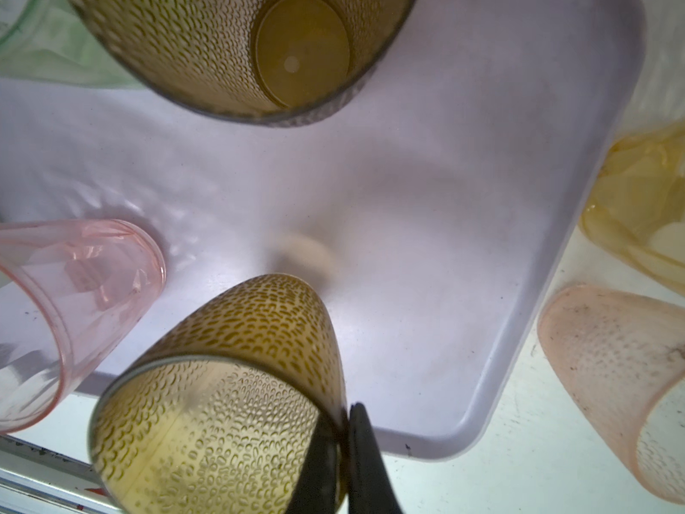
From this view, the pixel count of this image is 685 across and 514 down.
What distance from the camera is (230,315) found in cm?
9.0

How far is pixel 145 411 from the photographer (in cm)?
9.4

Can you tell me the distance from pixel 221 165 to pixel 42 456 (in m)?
0.28

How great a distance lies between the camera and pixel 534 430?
208mm

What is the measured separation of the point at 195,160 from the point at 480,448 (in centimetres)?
26.1

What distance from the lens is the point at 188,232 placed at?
0.17 m

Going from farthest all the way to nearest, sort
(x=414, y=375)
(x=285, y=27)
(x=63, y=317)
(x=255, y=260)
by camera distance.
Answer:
(x=414, y=375) → (x=255, y=260) → (x=285, y=27) → (x=63, y=317)

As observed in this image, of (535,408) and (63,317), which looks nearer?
(63,317)

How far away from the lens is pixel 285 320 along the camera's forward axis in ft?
0.31

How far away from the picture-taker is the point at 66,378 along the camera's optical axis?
0.349 feet

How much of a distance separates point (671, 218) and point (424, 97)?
0.11m

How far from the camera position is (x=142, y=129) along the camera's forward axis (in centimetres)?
14.9

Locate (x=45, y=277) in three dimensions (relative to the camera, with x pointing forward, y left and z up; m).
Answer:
(0.103, 0.106, -0.007)

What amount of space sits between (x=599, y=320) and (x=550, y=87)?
0.11 m

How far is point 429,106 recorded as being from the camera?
145mm

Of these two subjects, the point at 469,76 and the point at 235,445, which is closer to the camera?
the point at 235,445

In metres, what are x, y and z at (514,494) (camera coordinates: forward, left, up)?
(0.227, -0.135, -0.174)

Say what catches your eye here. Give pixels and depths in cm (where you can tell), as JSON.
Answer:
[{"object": "peach glass", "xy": [653, 400]}, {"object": "brown glass", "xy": [222, 422]}, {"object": "yellow glass", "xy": [680, 213]}, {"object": "tray", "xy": [422, 222], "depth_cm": 16.2}]
